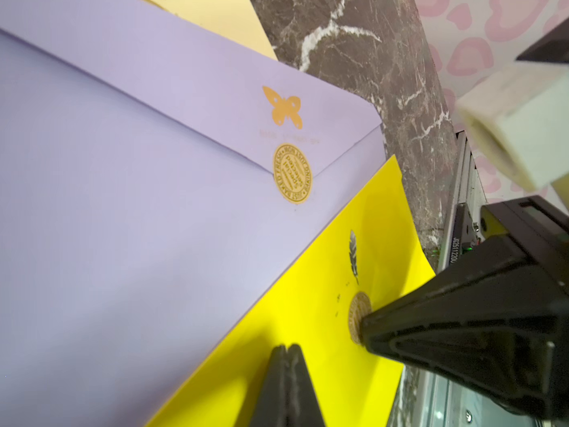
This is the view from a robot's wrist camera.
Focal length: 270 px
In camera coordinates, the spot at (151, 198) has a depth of 77mm.
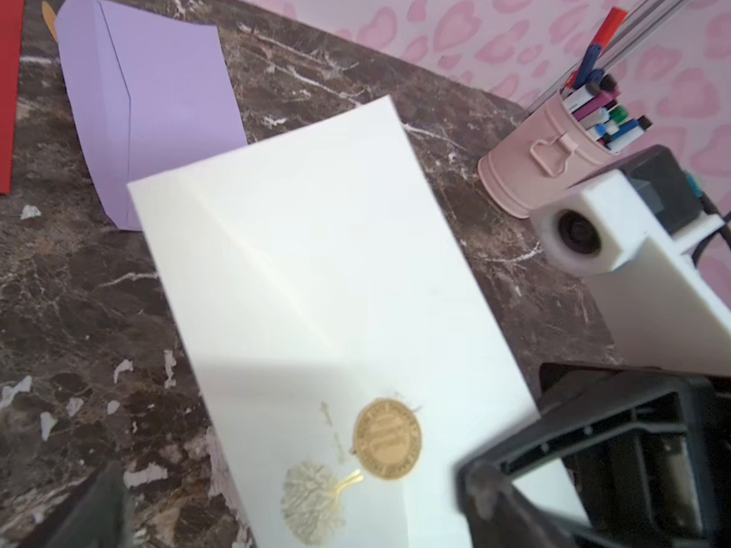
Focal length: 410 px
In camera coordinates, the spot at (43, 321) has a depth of 190mm.
